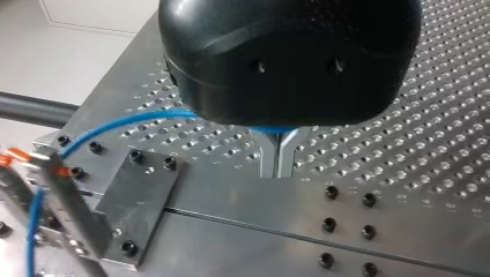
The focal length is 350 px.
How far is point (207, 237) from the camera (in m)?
0.27
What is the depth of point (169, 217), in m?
0.28
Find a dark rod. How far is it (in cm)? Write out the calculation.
Location: (29, 110)
Edges: (34, 124), (39, 99)
Size in pixels = sqrt((39 - 34)^2 + (124 - 99)^2) = 25 px
Real size: about 2.9 cm
Depth = focal length * real size / size in pixels = 350 * 2.9 / 25 = 40.6 cm
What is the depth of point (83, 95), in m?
1.40
